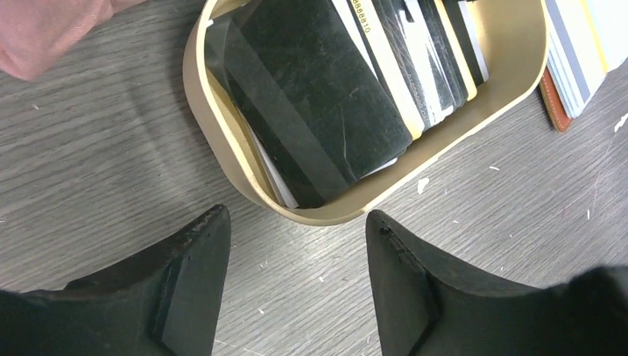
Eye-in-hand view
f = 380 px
- Estimate the camera's range to the surface at x=38, y=240. Tell me briefly.
- About 0.138 m from the camera.
- Looking at this photo, what's the depth of the surface at x=287, y=58? Tell me briefly.
- The depth is 0.150 m.
- the depth at the surface at x=2, y=48? Tell me briefly.
- 0.077 m from the camera.
- I want the one farther from the camera, the surface at x=413, y=351 or the surface at x=273, y=0. Tell me briefly.
- The surface at x=273, y=0 is further away.
- What's the z-distance of the surface at x=186, y=108 from the camera? Tell me briefly.
- 0.160 m or so.
- What's the camera depth reading for the surface at x=474, y=37? Tell me briefly.
- It's roughly 0.216 m from the lens.
